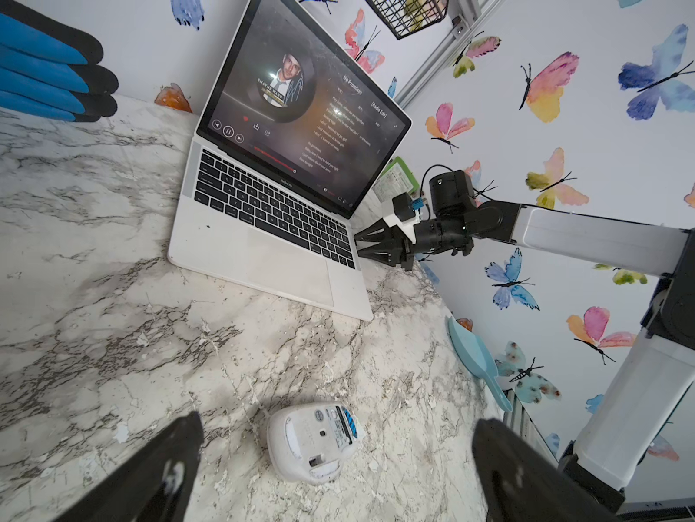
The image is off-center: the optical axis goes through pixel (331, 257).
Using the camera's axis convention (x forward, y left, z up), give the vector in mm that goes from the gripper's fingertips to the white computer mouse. [178, 21, -96]
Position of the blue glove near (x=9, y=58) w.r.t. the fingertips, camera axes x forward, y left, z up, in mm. [143, 267, 209]
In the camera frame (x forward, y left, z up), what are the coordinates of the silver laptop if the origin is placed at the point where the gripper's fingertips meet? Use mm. [359, 53, 249]
